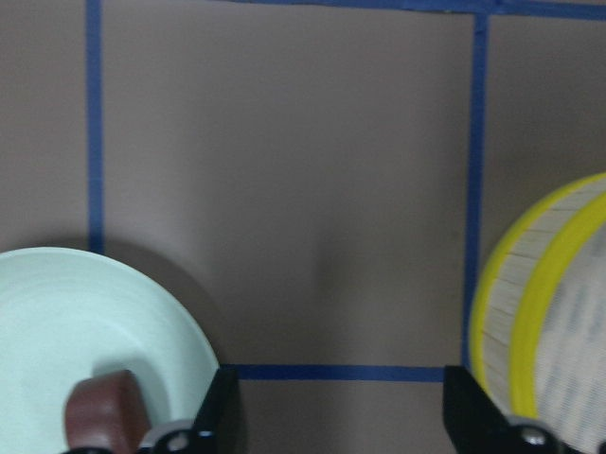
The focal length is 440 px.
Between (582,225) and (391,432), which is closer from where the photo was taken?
(582,225)

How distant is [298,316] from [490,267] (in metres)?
0.13

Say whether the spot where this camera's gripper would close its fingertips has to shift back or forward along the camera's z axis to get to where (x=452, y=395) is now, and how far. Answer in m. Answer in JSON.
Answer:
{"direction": "back", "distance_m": 0.019}

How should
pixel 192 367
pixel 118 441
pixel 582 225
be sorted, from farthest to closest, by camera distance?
1. pixel 192 367
2. pixel 118 441
3. pixel 582 225

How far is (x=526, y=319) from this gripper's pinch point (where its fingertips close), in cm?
11.9

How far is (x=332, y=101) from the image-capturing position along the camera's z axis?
0.28 m

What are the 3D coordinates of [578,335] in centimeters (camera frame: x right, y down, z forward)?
(16.2, 6.5, 26.1)

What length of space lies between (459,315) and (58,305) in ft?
0.84

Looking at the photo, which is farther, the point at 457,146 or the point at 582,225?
the point at 457,146

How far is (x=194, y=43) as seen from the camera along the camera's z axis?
273 millimetres

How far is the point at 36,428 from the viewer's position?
0.28 metres

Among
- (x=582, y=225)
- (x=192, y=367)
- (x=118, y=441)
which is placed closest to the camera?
(x=582, y=225)

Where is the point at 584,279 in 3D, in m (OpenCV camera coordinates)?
(0.165, 0.032, 0.260)

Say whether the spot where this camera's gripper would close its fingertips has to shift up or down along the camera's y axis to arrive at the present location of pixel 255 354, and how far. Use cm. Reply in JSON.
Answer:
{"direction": "down", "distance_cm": 2.4}

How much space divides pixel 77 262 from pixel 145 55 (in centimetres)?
13.4

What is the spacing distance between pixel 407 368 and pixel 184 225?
172 millimetres

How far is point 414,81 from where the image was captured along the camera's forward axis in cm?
27.9

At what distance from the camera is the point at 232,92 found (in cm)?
27.5

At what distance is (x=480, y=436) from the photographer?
118 millimetres

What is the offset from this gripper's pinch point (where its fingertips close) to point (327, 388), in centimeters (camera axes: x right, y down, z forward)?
(0.1, 4.7, 12.5)

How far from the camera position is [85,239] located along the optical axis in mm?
276

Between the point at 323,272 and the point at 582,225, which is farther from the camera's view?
the point at 323,272

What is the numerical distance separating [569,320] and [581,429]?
0.07 meters

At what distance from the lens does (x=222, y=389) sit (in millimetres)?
135

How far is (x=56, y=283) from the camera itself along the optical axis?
0.27 metres

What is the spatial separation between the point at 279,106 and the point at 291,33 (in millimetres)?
46

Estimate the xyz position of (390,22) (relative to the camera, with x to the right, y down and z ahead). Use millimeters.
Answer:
(53, -129, 276)
